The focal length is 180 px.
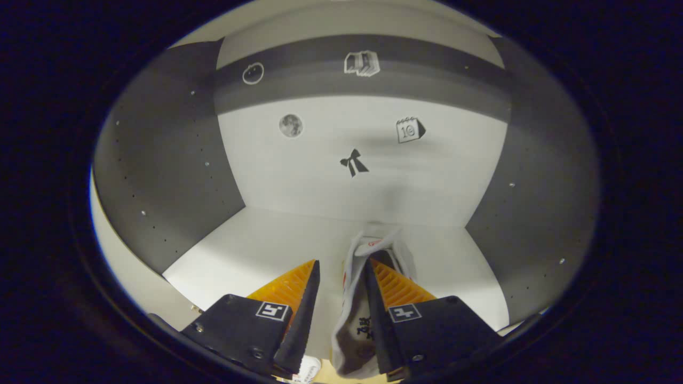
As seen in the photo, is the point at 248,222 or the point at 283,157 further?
the point at 248,222

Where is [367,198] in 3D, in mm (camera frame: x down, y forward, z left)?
(5, 290, -43)

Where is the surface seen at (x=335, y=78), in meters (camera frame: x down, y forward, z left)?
(-0.175, 0.173, 0.009)

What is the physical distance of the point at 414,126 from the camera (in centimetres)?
19.8

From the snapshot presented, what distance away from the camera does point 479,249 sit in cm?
22.1

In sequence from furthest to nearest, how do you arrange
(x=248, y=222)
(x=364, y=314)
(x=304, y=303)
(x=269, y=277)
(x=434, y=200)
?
1. (x=248, y=222)
2. (x=434, y=200)
3. (x=269, y=277)
4. (x=364, y=314)
5. (x=304, y=303)

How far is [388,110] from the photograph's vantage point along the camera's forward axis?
192mm

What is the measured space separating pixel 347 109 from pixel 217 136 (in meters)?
0.246

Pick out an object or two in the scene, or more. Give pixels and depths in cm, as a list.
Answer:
- shoe (355, 314): 14.1 cm

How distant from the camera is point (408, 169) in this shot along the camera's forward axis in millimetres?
241

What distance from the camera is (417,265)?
218 millimetres

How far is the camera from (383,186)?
0.882 ft

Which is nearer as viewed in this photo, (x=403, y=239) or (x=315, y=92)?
(x=315, y=92)

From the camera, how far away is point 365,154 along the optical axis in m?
0.240

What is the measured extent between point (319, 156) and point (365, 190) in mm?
98

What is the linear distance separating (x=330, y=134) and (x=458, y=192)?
9.23 inches

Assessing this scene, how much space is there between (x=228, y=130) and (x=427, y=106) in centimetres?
32.6

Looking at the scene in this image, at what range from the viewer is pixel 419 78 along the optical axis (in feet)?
0.496
